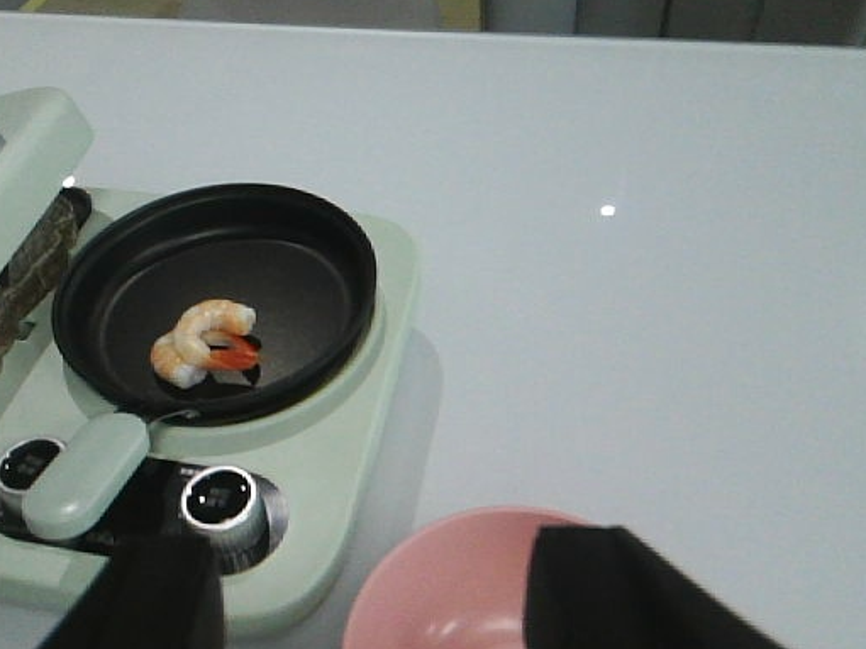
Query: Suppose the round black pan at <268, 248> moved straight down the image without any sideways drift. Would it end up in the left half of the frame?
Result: yes
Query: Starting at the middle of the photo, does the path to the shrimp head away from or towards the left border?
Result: towards
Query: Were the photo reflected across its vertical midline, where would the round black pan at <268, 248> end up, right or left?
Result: right
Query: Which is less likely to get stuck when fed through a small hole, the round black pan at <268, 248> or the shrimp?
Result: the shrimp
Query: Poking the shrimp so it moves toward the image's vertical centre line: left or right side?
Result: left
